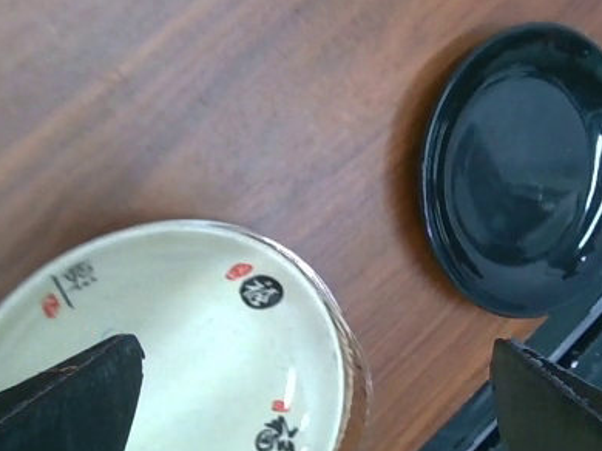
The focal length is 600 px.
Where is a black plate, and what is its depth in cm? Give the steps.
Position in the image: (531, 144)
Endpoints: (530, 25), (530, 315)
Span in the image = 315 - 25 = 290 px
Physical span ≈ 14.8 cm
Distance = focal length · physical span / span in the image = 600 · 14.8 / 290 = 30.6 cm
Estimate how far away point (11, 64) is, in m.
0.213
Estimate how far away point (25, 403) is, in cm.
9.6
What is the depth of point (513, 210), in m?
0.322
